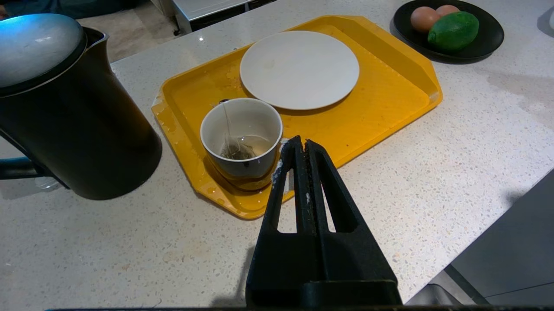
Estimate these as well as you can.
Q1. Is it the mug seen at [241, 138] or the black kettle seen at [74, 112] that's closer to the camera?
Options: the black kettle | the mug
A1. the black kettle

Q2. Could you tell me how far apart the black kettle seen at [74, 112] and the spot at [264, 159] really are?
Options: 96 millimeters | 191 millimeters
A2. 191 millimeters

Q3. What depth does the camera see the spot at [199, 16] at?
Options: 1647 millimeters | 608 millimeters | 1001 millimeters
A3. 1647 millimeters

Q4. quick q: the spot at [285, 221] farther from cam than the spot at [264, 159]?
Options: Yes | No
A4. Yes

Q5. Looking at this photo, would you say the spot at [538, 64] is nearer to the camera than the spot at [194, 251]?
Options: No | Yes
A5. No

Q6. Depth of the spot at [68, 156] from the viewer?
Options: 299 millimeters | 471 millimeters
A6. 299 millimeters

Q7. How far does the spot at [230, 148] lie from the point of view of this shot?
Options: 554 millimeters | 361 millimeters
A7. 361 millimeters

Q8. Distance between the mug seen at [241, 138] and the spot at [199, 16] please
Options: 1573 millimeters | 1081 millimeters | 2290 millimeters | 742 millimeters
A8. 1573 millimeters

